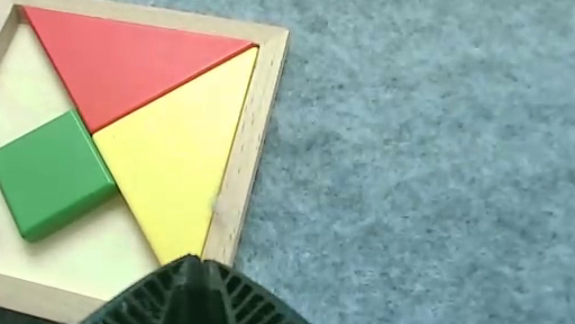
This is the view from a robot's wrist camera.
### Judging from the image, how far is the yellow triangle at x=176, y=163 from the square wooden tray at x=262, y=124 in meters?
Around 0.032 m

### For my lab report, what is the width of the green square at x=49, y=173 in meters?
Around 0.034 m

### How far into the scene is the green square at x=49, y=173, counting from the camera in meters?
Around 0.171 m

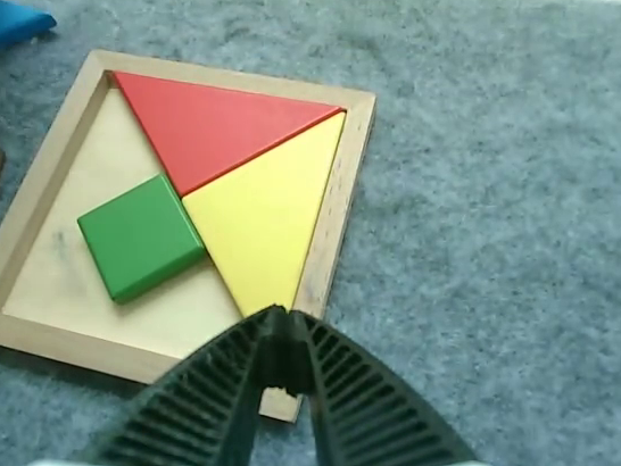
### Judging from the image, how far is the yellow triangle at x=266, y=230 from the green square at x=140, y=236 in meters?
Around 0.043 m

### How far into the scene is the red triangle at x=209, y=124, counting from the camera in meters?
Around 0.193 m

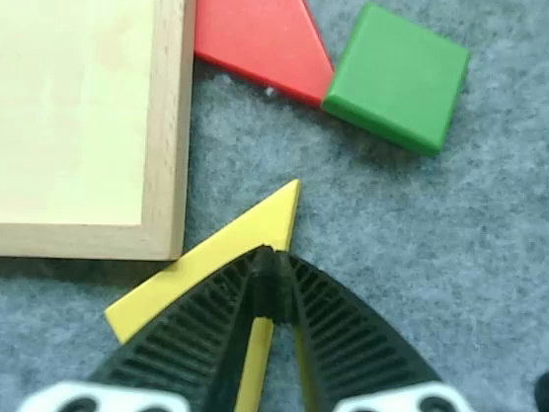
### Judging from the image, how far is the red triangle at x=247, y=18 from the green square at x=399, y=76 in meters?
Around 0.052 m

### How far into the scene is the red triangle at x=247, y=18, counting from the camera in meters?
Around 0.141 m

